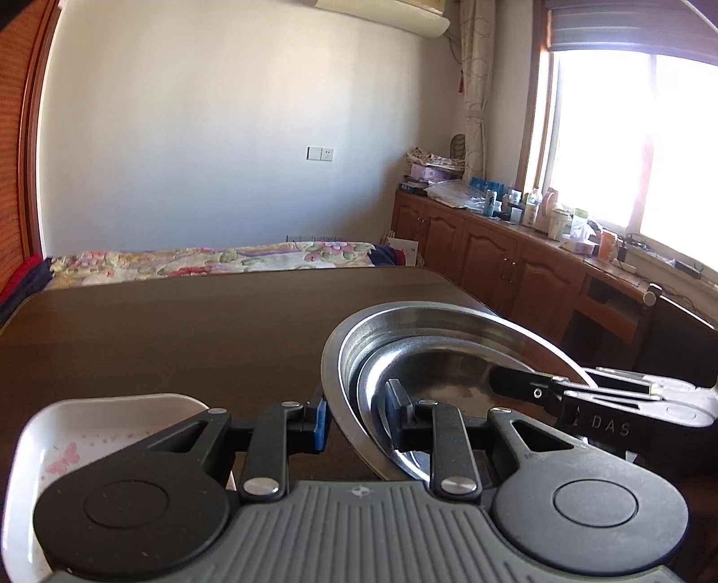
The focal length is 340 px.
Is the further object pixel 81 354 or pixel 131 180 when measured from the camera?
pixel 131 180

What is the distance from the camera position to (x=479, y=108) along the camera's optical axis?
1707 mm

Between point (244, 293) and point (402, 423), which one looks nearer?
point (402, 423)

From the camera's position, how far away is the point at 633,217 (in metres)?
1.15

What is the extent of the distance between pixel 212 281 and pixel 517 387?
14.96 inches

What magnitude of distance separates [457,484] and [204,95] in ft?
6.87

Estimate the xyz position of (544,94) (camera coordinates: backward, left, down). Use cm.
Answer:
(-140.3, -104.6, -125.3)

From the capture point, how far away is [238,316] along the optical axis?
1.120 feet

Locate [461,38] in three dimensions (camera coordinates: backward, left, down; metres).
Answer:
(-1.590, -0.660, -1.821)

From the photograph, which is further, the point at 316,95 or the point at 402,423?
the point at 316,95

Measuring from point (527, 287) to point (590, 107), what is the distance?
1.14 metres

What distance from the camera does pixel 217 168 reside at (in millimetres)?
1696

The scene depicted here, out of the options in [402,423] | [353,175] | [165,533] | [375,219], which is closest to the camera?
[165,533]

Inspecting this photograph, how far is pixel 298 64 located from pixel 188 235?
1239 mm

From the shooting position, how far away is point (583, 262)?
1032mm

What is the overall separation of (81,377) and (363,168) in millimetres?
2106

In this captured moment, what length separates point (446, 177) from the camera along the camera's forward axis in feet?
6.61

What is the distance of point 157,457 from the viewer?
63mm

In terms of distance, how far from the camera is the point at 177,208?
1.69 m

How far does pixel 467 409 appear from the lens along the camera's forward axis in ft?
0.62

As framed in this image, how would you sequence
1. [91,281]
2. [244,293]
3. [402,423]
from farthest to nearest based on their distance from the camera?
[91,281], [244,293], [402,423]

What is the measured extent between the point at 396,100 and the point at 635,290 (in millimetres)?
1833

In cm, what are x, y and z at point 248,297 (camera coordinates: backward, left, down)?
(-38.3, 13.6, -1.7)
